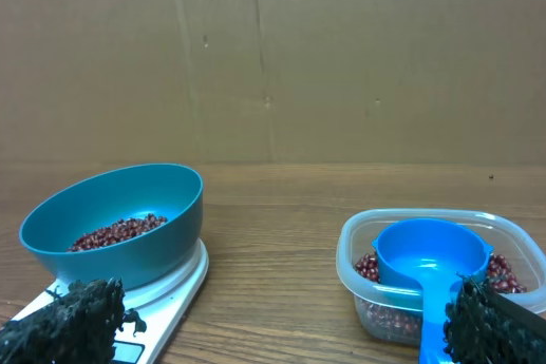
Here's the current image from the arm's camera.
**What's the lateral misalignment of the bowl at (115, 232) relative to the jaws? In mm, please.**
Left: 195 mm

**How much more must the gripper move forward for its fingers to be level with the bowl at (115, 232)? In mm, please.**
241 mm

